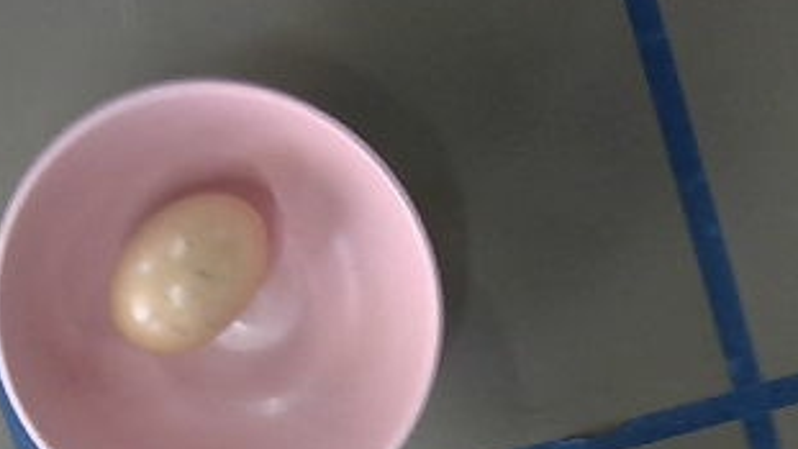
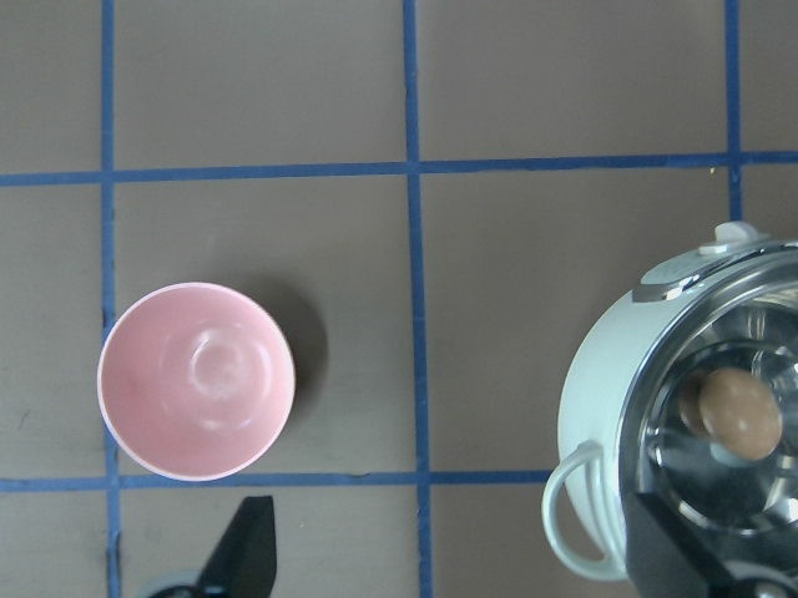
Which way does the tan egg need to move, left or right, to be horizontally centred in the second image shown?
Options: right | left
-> left
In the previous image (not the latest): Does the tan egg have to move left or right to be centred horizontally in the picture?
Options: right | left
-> right
